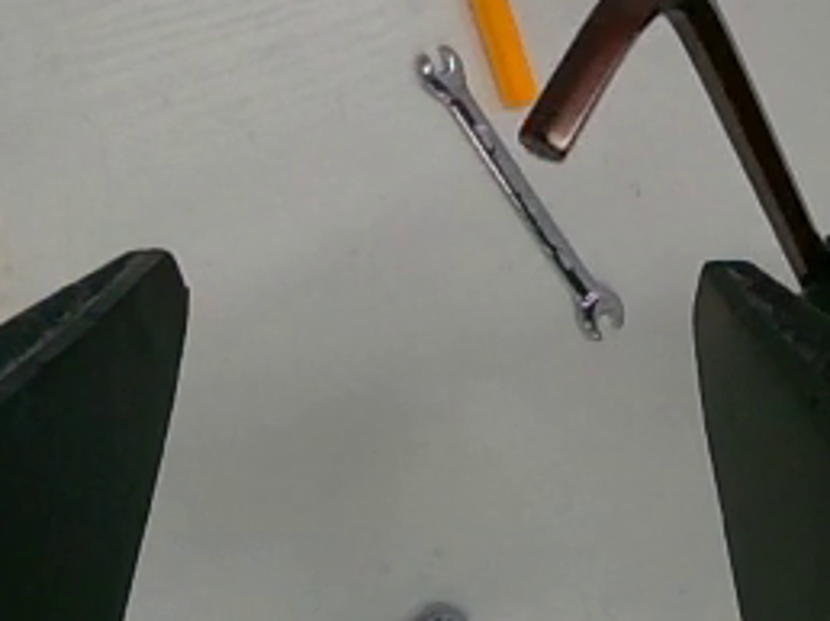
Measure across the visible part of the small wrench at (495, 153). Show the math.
Real size ≈ 10.0 cm
Edge pixels: (432, 55), (605, 323)
Size in the image = √((605 - 432)² + (323 - 55)²) = 319 px
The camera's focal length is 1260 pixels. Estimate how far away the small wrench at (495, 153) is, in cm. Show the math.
Depth = focal length · real size / size in the image = 1260 · 10.0 / 319 = 39.5 cm
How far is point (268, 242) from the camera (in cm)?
34.5
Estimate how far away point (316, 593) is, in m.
0.353
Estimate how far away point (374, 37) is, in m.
0.360
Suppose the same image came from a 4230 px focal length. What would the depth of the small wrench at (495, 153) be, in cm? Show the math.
Depth = focal length · real size / size in the image = 4230 · 10.0 / 319 = 132.6 cm
